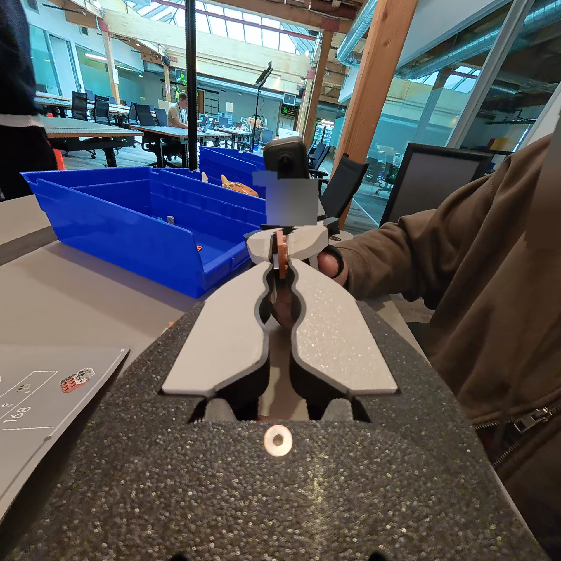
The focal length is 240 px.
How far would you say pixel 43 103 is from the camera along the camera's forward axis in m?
3.737

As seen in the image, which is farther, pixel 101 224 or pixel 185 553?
pixel 101 224

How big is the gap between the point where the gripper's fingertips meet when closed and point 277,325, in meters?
0.180

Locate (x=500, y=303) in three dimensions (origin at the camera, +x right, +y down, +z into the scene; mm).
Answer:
(235, 25, 251)

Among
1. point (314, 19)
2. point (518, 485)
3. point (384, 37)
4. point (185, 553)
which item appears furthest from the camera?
point (314, 19)

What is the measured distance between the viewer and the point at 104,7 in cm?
477.1

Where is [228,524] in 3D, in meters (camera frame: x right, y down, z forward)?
(-0.009, 0.041, 0.039)

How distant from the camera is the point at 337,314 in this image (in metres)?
0.089

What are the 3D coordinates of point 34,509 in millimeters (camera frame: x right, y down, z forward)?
(-146, 136, 140)

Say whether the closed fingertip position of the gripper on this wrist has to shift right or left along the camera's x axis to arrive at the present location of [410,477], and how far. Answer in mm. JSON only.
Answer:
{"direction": "right", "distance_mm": 25}

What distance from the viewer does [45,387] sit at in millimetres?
182

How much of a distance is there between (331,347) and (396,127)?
5380 mm

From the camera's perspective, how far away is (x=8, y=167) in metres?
0.951

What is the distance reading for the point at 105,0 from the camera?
15.452 feet

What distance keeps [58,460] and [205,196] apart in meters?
0.420

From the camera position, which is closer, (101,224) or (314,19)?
(101,224)

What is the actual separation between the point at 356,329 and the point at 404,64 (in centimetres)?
545.9

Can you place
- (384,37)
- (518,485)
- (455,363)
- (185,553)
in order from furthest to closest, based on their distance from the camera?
1. (384,37)
2. (455,363)
3. (518,485)
4. (185,553)

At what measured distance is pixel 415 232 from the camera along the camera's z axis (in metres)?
0.355

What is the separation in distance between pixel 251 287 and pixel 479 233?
322 millimetres

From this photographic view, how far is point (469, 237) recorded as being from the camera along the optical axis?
1.058 feet

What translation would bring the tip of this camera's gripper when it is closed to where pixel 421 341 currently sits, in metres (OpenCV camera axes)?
(0.222, 0.105, 0.225)

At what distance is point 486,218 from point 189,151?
1.547 meters

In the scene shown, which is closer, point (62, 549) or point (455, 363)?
point (62, 549)

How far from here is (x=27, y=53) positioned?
32.69 inches

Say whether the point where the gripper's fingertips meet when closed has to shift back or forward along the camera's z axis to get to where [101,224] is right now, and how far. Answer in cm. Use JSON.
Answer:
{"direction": "forward", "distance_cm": 16.8}

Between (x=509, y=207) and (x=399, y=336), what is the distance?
11.93 inches
